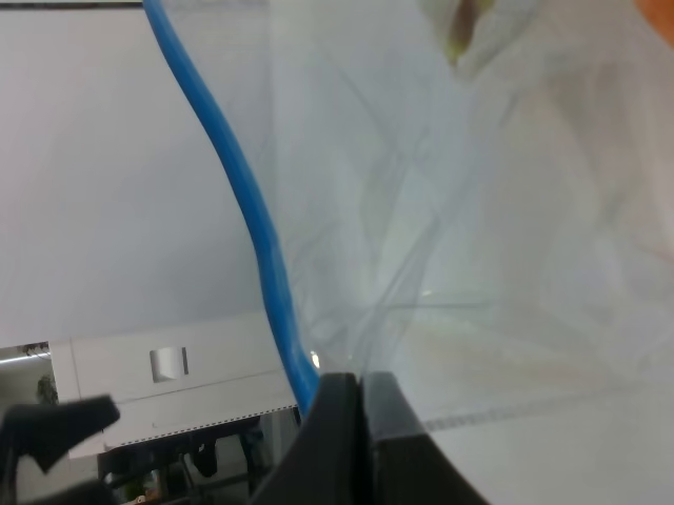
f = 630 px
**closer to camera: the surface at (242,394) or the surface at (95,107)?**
The surface at (95,107).

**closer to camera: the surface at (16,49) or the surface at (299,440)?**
The surface at (299,440).

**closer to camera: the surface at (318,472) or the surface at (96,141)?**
The surface at (318,472).

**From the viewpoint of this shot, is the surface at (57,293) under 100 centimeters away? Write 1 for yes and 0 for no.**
1

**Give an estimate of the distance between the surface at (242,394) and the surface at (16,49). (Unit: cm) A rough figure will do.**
~69 centimeters.

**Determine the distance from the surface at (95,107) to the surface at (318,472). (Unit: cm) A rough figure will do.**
~73 centimeters.

